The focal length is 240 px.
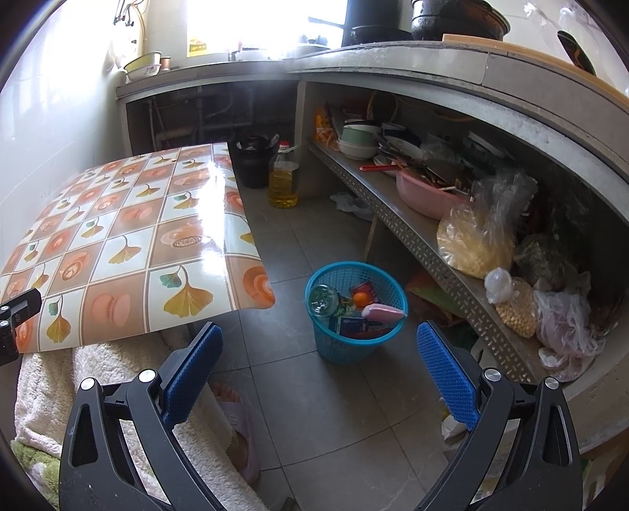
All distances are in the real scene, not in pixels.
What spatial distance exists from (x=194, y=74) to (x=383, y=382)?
152.2 cm

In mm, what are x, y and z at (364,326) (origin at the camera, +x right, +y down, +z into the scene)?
(100, 159, 549)

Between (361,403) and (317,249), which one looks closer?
(361,403)

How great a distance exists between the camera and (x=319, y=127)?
0.99m

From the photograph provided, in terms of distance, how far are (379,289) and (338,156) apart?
1.808 ft

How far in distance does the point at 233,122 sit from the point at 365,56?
3.964 ft

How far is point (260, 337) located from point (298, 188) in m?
0.82

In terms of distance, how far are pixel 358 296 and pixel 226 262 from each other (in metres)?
0.41

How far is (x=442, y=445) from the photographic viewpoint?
0.45 metres

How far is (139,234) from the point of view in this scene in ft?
0.88

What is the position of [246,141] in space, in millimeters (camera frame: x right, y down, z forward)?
(-434, -680, 1236)

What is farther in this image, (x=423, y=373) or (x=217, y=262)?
(x=423, y=373)

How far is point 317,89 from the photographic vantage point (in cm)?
91.0

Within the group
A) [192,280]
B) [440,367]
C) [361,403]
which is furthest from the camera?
[361,403]

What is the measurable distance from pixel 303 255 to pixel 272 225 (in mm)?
248

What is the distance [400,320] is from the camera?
52.1 cm

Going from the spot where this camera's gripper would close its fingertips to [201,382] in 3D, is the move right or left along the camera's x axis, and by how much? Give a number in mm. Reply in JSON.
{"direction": "left", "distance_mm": 51}

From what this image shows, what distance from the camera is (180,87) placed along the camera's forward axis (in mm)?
838

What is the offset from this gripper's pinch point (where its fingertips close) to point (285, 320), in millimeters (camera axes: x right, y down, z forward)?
(-113, 158, 610)

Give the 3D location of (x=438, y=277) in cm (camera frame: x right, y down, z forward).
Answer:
(25.5, 4.1, 48.3)

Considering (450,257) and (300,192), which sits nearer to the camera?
(450,257)

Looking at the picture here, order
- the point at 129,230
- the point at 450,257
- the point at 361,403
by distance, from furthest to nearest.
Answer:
the point at 361,403 > the point at 450,257 > the point at 129,230

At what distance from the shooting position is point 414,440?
1.553ft

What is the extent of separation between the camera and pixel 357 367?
2.093 feet

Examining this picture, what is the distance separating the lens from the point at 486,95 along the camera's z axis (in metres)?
0.21

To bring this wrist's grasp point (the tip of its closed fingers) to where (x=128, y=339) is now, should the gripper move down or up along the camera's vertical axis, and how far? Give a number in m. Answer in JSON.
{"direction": "down", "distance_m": 0.045}

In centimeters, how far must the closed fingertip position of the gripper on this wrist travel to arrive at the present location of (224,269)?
15.7
